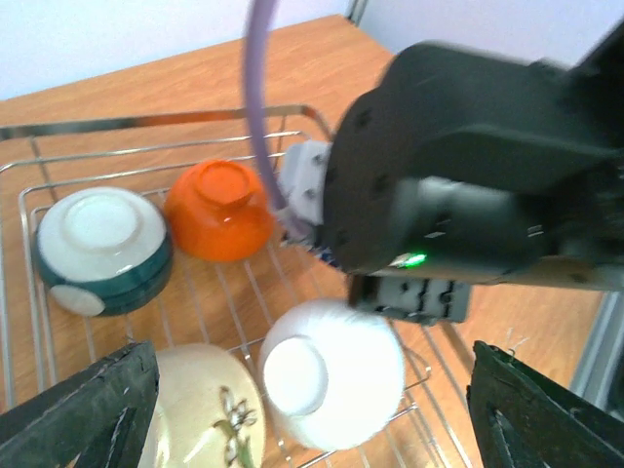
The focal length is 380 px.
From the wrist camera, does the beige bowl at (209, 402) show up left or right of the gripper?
left
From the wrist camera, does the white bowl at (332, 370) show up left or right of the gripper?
right
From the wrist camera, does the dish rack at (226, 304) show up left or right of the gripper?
left
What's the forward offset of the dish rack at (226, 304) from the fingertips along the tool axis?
9.6 in
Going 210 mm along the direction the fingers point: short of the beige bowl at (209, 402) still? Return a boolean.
false
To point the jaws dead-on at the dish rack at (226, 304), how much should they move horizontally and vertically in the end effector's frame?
left 3.5 in; down 6.5 in
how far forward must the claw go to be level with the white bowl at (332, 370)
4.7 in
